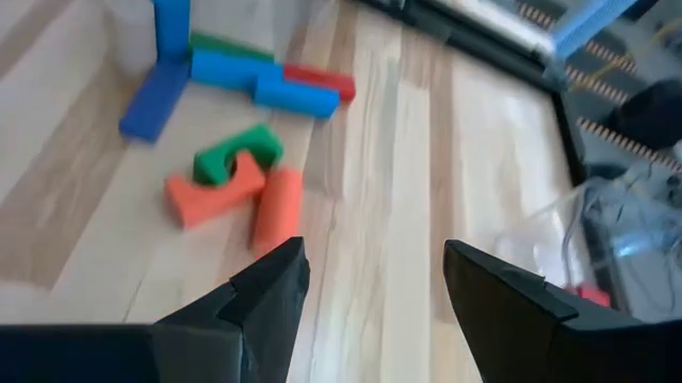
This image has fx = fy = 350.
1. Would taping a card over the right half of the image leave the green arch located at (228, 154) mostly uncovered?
yes
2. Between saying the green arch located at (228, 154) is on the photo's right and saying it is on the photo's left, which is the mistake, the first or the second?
the first
